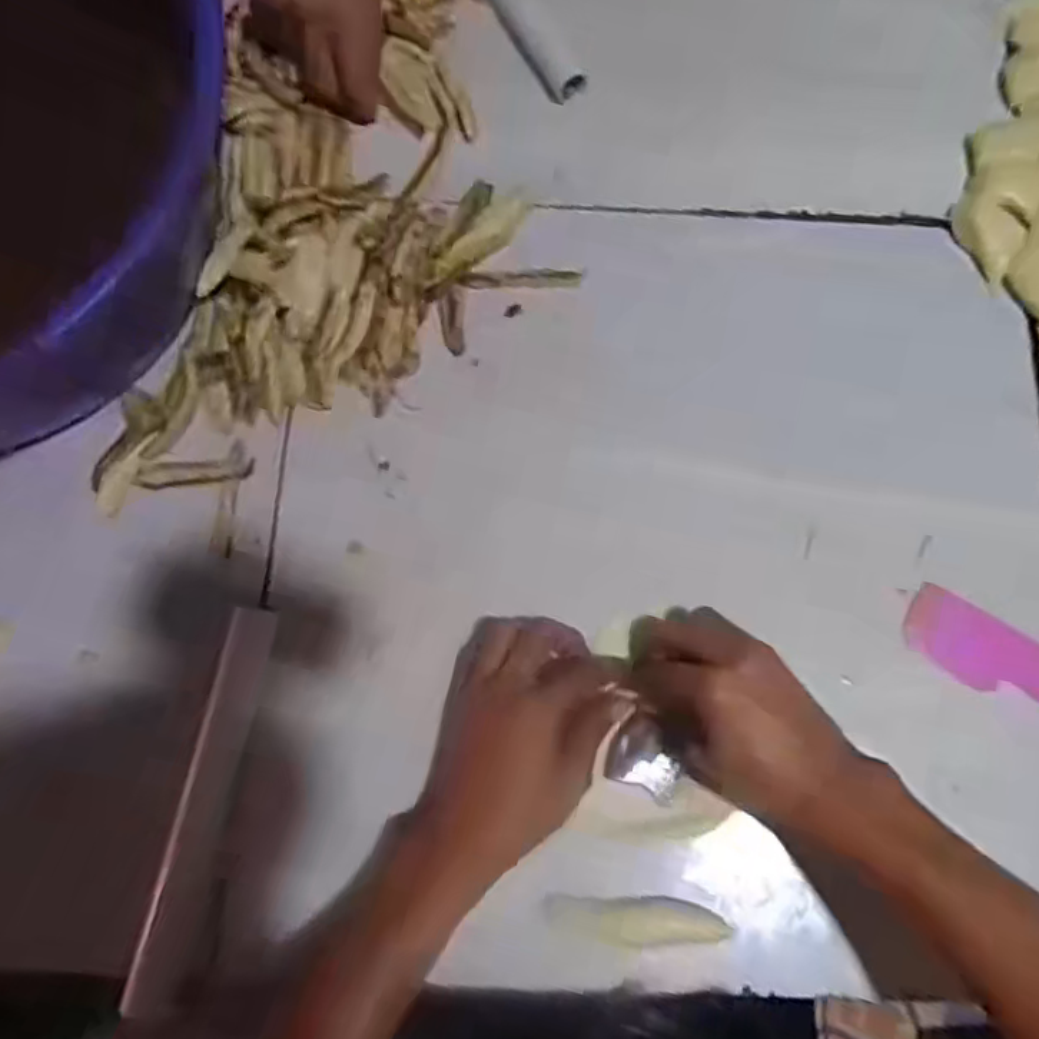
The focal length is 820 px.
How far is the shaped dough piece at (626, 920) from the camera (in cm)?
46.1
